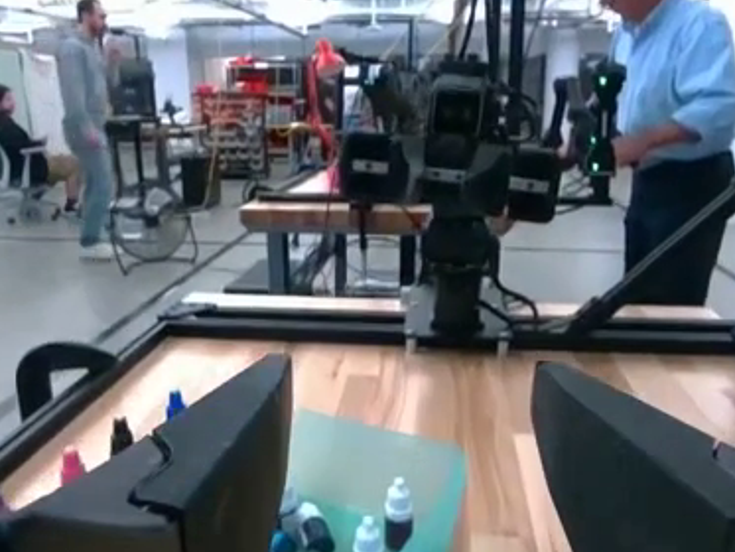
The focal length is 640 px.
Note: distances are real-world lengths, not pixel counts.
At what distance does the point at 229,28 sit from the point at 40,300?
7.702ft

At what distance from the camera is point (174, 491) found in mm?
62

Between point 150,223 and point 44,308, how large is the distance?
1.074 m

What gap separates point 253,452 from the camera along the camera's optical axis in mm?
77

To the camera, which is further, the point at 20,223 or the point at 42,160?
the point at 20,223

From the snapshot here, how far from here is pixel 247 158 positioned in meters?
4.773

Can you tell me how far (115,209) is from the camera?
14.041ft

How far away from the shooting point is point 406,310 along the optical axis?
85.9 centimetres

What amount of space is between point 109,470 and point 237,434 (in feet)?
0.048

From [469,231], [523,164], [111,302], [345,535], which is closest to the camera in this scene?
[345,535]

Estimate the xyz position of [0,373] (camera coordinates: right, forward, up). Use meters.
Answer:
(-1.632, 2.819, -0.434)

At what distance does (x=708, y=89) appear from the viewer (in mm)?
1395

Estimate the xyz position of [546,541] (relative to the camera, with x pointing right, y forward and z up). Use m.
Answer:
(0.122, 0.430, -0.180)

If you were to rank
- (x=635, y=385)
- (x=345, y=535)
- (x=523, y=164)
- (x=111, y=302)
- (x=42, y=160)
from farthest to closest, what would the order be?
(x=42, y=160) > (x=111, y=302) > (x=635, y=385) > (x=523, y=164) > (x=345, y=535)

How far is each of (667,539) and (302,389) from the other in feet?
1.997

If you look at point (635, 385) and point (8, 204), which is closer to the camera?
point (635, 385)

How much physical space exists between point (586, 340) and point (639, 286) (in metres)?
0.086

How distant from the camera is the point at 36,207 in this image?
518.9 cm

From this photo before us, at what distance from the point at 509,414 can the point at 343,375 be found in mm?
186

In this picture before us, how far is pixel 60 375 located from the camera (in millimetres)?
682

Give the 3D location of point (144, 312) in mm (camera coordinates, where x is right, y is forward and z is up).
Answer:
(-1238, 3545, -203)

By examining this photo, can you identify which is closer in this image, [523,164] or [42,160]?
[523,164]

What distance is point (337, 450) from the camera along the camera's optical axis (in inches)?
18.13
